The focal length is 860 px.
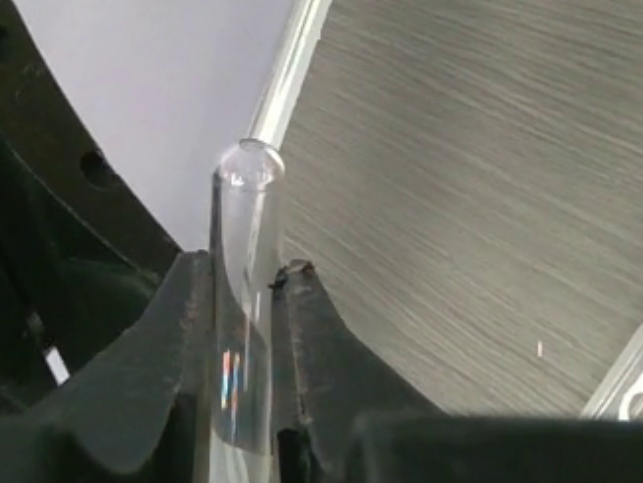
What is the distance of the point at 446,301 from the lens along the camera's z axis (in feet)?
1.457

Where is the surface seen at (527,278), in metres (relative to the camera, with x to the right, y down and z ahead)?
(0.095, 0.016, 0.412)

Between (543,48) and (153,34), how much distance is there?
259 millimetres

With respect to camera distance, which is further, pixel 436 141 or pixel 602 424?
pixel 436 141

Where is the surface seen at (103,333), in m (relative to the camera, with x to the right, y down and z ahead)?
(-0.046, 0.019, 0.180)

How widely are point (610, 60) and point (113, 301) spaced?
28.8 cm

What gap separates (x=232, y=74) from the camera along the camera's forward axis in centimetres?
59.2

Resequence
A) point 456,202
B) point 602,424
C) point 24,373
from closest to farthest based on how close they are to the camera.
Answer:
point 602,424
point 24,373
point 456,202

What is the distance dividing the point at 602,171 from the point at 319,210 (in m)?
0.182

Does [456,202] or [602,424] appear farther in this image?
[456,202]

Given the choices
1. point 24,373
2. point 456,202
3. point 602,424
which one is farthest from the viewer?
point 456,202

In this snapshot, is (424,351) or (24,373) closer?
(24,373)

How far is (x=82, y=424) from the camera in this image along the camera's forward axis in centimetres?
7.7

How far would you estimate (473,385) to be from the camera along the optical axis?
0.429 metres

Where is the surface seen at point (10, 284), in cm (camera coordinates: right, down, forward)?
(-6.8, 0.9, 18.5)

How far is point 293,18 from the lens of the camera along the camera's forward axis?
562mm

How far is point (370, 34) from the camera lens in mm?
496

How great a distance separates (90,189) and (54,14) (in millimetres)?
380

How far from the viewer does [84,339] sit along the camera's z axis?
185 mm

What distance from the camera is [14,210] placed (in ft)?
0.553

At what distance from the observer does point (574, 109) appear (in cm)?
39.7

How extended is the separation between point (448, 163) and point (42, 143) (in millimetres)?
311

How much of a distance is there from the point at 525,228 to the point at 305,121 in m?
0.173
